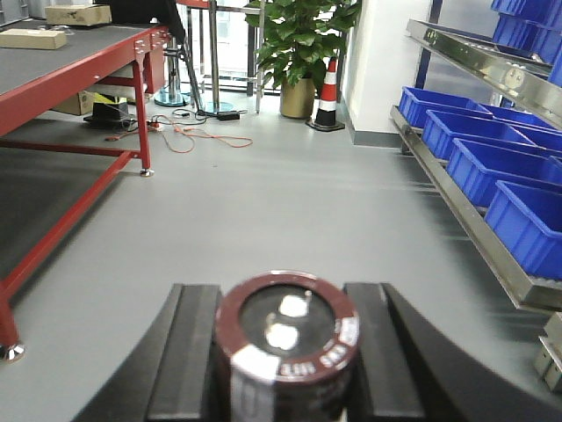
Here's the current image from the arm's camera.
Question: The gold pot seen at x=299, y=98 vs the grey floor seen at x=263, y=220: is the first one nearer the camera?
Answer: No

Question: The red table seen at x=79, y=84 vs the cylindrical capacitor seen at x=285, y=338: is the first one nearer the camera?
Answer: No

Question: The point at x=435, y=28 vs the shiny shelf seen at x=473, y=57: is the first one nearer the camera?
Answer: No

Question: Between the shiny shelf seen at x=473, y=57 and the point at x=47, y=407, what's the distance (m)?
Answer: 1.925

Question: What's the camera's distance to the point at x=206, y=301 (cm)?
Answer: 10.9

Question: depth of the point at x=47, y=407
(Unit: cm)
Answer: 123.0

